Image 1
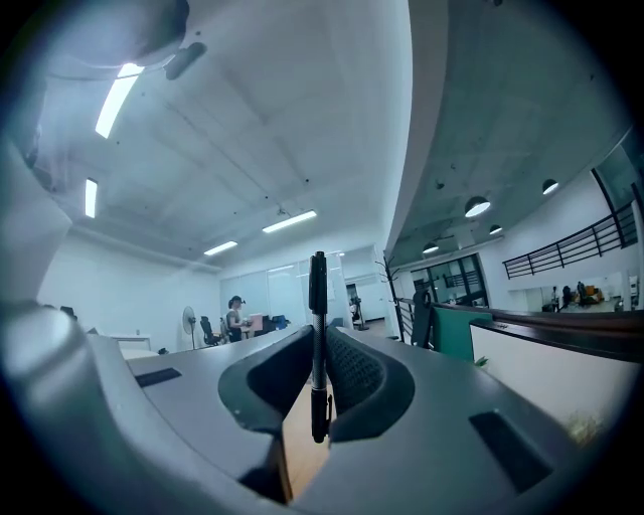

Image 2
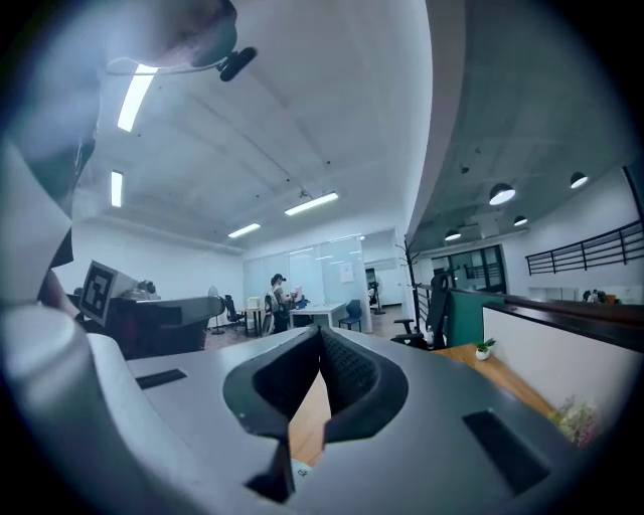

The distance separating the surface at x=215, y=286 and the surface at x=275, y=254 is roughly 238 cm.
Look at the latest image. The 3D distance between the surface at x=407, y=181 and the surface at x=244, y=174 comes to 344 cm.
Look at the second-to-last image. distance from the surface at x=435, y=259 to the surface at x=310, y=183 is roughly 541 cm
